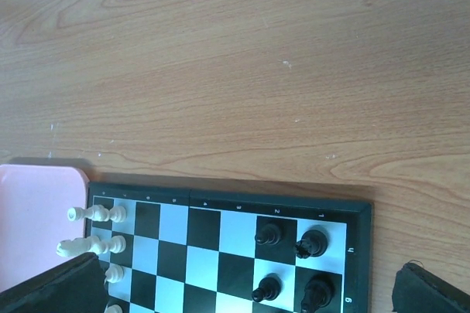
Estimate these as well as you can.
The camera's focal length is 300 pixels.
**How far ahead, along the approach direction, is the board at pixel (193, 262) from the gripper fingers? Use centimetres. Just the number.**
12.0

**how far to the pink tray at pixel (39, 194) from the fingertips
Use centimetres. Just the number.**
40.2

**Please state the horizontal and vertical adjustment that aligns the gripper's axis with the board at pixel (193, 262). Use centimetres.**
left: 4.8, down: 10.6

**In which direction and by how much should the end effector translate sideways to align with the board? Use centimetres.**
left: 4.8

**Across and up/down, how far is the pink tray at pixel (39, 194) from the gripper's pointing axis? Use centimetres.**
left: 27.8, down: 12.8

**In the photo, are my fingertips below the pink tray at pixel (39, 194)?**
yes

